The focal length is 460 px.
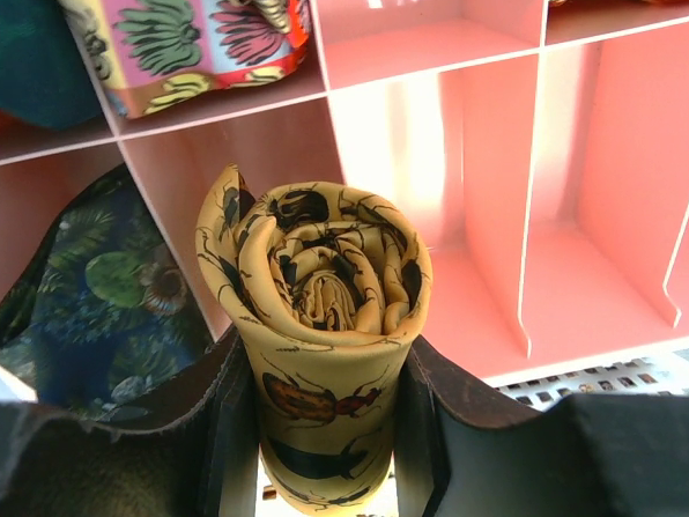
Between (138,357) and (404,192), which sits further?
(404,192)

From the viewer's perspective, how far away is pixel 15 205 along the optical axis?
148 millimetres

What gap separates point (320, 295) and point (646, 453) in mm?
81

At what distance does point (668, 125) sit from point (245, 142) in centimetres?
15.5

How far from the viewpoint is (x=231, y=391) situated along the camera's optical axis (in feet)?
0.28

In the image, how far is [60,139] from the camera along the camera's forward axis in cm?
11.9

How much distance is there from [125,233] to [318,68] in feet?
0.23

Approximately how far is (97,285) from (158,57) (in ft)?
0.20

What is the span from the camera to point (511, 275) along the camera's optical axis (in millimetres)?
173

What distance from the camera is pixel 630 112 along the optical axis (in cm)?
17.6

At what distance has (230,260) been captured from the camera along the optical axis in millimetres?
100

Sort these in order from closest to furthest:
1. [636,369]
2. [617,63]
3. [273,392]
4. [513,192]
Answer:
[273,392] → [513,192] → [617,63] → [636,369]

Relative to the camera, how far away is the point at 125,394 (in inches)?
4.99

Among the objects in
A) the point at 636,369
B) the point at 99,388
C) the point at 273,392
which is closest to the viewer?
the point at 273,392

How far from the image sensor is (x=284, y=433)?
106mm

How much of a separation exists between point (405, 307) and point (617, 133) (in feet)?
0.46

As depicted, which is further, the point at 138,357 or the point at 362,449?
the point at 138,357

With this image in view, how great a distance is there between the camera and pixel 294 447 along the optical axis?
107 millimetres

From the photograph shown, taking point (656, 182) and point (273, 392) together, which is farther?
point (656, 182)

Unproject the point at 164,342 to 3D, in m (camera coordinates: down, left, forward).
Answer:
(0.025, 0.054, 0.134)

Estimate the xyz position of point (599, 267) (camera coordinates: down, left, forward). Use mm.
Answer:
(4, -114, 203)

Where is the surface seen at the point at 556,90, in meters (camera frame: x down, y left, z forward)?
(-0.070, -0.089, 0.191)

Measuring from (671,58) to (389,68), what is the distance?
0.10 meters
